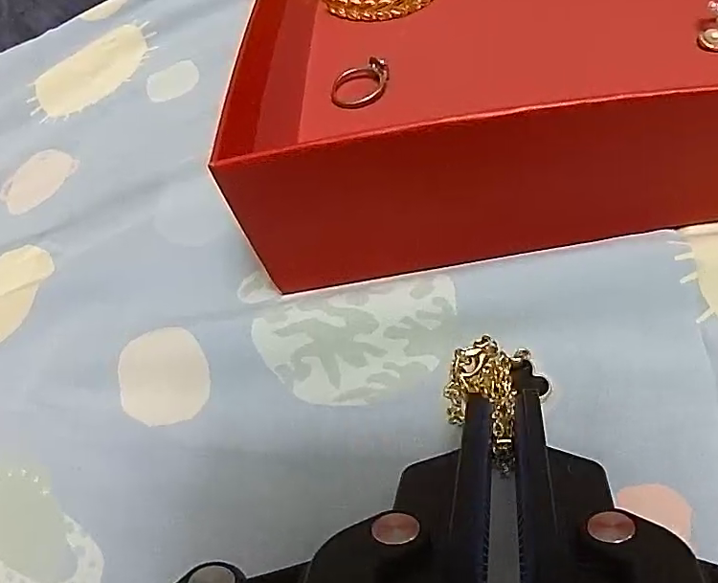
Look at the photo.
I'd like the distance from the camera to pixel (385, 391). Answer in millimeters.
141 millimeters
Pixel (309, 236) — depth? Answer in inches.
5.7 inches
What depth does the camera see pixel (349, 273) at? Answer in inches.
6.2 inches
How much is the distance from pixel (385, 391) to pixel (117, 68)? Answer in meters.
0.220 meters
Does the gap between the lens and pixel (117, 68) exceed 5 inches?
yes
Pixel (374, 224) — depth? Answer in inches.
5.6 inches
